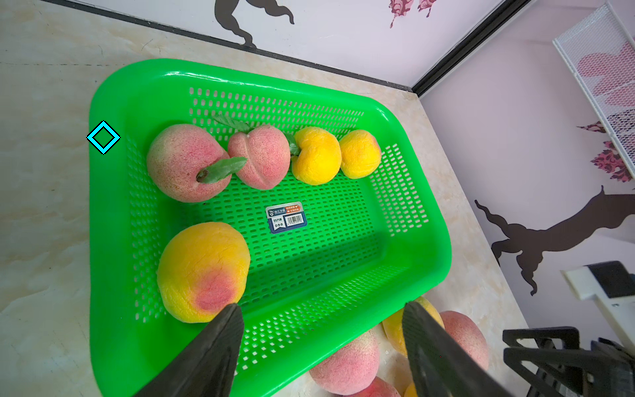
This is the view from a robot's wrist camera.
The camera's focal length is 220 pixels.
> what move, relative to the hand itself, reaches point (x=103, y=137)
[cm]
left by 14.9, up by 5.0, forward by 9.0
